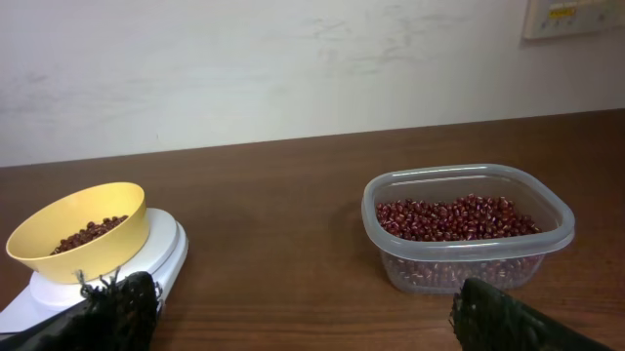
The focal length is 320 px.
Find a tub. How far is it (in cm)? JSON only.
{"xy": [459, 175], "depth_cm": 32.2}
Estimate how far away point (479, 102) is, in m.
0.581
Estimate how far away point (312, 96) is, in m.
0.589
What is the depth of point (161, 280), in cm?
30.7
